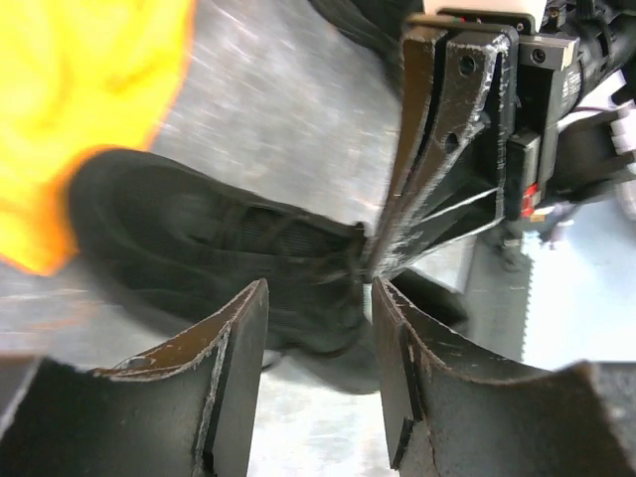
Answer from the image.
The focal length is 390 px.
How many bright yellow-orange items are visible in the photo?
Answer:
There is one bright yellow-orange item.
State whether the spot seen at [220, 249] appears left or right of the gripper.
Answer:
left
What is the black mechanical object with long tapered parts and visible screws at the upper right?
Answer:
A robotic gripper
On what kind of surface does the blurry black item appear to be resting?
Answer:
A flat, light grey surface
